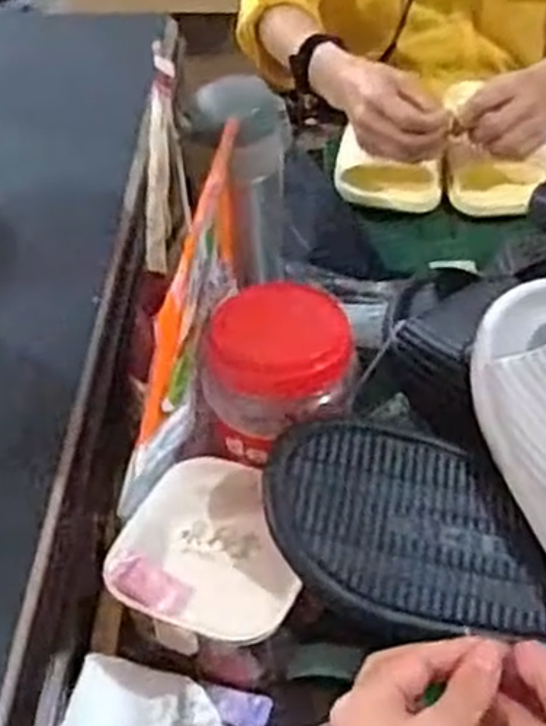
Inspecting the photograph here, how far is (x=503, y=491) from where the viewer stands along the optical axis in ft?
1.82

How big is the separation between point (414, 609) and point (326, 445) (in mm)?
99

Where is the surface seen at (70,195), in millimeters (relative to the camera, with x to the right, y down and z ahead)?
(-160, -133, 771)

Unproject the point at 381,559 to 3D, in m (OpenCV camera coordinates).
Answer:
(0.058, 0.105, 0.534)

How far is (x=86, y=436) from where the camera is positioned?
0.60 metres

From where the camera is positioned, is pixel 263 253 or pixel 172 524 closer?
pixel 172 524

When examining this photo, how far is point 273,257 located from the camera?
0.69m

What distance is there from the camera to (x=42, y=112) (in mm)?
937

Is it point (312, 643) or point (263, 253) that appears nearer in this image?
point (312, 643)

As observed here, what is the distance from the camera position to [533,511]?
21.16 inches

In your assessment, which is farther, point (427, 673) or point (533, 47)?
point (533, 47)

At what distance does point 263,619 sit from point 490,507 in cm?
13.9

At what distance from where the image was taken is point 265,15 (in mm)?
1044

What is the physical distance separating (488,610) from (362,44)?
2.641 ft

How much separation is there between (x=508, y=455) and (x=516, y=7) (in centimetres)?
72.0

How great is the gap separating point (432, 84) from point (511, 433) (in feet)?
2.12

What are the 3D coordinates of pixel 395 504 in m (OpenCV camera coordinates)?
(0.068, 0.078, 0.549)

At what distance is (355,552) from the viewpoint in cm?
53.3

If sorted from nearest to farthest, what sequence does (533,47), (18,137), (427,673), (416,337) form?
(427,673), (416,337), (18,137), (533,47)

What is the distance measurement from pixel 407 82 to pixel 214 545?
510 mm

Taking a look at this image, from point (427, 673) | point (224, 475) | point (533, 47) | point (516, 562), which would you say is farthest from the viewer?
point (533, 47)

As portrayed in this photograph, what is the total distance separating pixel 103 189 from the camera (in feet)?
2.58

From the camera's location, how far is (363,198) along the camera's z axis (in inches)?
36.36
